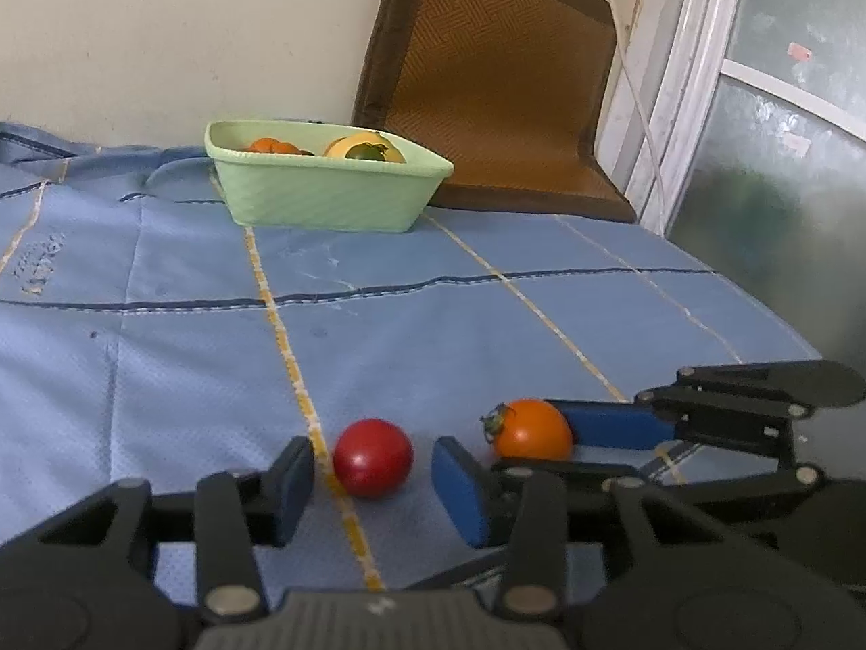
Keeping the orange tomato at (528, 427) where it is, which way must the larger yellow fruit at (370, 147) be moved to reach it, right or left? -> right
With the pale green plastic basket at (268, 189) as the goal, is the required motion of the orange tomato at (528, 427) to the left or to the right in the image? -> left
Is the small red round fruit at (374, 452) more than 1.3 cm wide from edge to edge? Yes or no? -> yes
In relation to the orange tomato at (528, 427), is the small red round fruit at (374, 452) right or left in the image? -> left
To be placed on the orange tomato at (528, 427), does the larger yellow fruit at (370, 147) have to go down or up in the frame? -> down
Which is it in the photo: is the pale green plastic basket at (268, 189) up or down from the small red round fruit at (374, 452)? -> up
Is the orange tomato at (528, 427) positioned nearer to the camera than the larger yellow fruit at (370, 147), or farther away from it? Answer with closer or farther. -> closer
